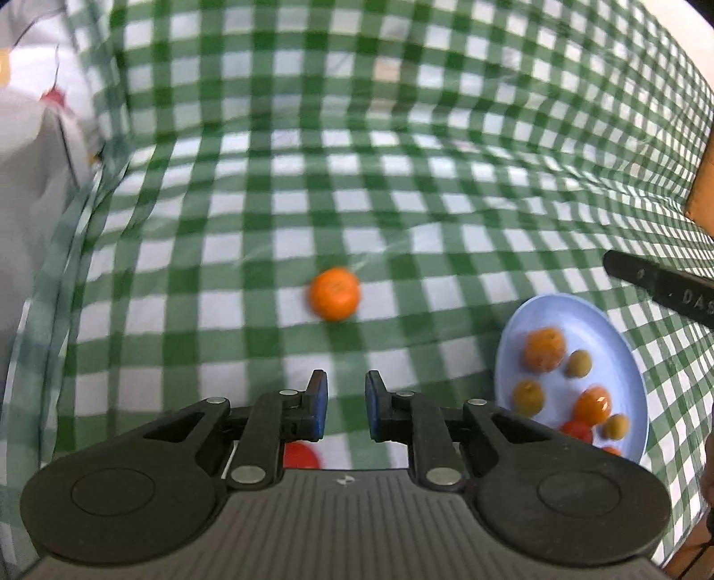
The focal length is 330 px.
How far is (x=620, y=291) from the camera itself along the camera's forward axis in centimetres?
33.2

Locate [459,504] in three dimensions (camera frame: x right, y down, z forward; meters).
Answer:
(0.021, 0.038, 0.050)

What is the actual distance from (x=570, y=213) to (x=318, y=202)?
0.361m

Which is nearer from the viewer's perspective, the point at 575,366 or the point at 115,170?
the point at 575,366

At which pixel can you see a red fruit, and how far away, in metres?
(300,455), 0.180 metres

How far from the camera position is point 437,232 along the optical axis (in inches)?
12.48

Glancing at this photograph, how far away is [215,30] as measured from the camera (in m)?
0.261

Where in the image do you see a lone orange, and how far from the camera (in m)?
[334, 294], 0.238 m

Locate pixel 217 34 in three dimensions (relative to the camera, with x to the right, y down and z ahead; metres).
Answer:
(-0.148, -0.298, 0.266)

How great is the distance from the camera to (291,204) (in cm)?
31.1

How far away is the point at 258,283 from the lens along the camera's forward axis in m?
0.256

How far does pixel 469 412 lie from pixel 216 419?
0.072 m

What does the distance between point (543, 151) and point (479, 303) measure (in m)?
0.391

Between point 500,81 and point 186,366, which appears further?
point 500,81

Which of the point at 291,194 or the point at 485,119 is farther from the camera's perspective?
the point at 485,119

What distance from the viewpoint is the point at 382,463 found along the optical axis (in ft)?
0.660

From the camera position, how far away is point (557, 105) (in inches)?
15.77

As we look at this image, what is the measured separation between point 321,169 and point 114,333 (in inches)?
10.35

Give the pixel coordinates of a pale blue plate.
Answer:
(580, 312)

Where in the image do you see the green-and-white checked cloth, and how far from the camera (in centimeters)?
(402, 178), 35.8 centimeters

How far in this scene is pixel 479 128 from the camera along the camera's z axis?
0.435m
